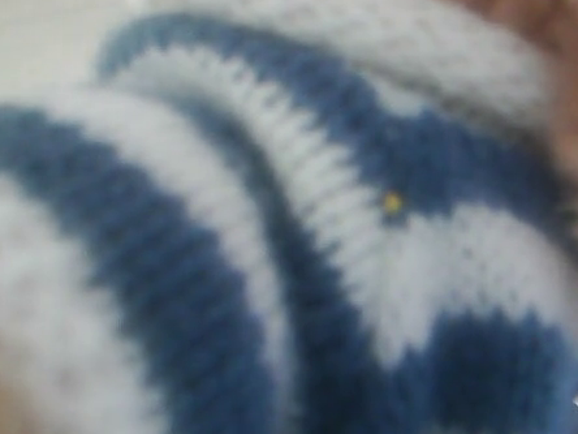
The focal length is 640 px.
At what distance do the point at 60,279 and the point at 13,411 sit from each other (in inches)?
0.48

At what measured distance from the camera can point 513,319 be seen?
0.07 metres

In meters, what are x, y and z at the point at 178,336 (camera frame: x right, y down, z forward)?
(-0.010, 0.011, 0.063)

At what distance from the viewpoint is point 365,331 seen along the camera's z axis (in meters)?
0.07

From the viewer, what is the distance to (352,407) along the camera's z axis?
0.07m

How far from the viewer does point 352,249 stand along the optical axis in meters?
0.07

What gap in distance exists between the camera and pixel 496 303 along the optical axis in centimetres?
7.3

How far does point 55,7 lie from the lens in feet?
0.62

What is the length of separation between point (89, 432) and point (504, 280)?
0.05 m

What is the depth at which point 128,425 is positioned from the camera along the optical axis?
0.06 m

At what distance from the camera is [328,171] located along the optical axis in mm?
69

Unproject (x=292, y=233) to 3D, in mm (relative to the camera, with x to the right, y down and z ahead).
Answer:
(0, 2, 70)

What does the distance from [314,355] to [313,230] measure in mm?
14

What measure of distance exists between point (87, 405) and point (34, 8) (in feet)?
0.52

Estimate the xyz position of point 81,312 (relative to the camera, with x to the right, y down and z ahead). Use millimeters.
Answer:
(-19, 9, 61)

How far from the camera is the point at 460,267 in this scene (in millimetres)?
72
